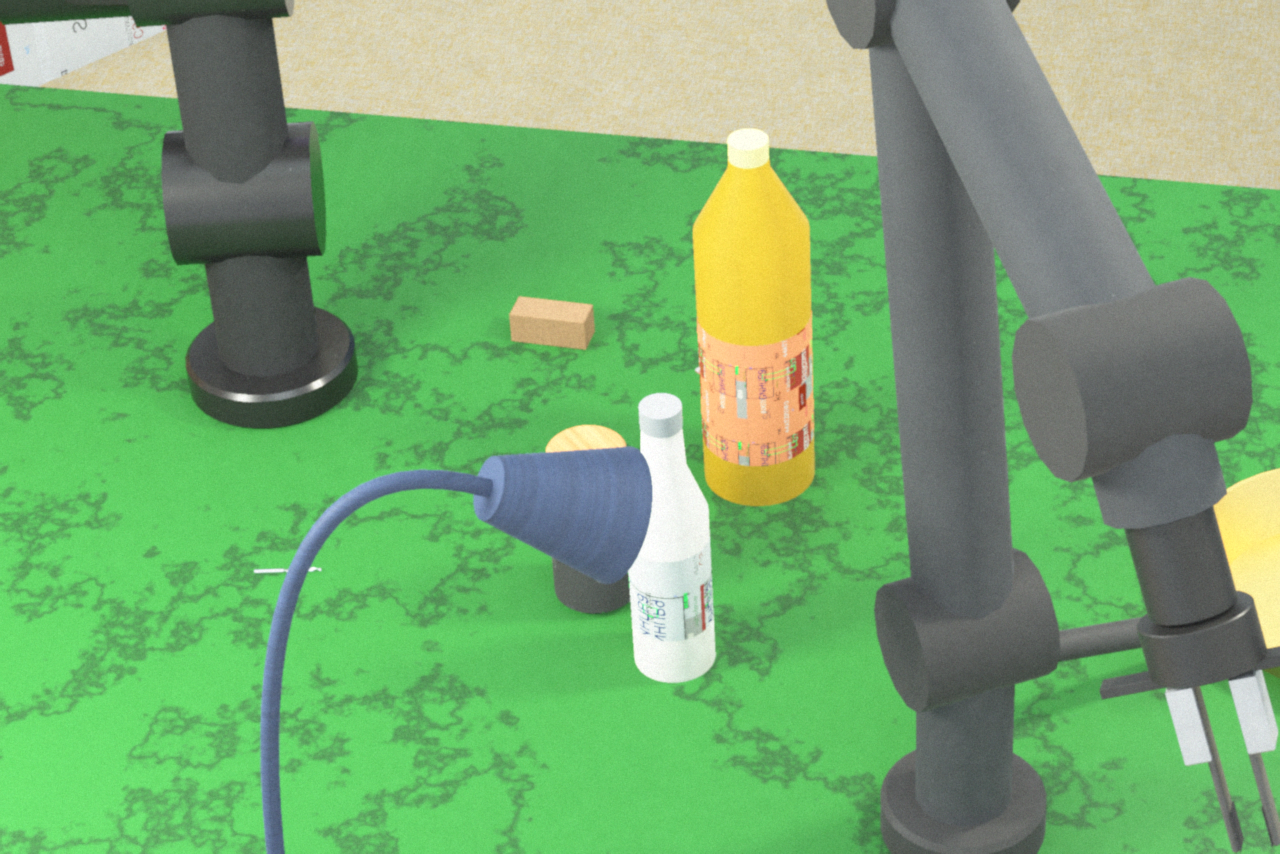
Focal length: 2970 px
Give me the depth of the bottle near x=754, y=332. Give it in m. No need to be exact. 2.2
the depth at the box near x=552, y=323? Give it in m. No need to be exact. 2.5
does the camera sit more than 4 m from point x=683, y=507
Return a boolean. false
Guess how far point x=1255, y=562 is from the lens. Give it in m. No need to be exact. 2.3
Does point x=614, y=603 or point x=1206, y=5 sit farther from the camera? point x=1206, y=5
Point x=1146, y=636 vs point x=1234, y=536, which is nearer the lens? point x=1146, y=636
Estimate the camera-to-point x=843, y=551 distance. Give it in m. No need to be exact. 2.3
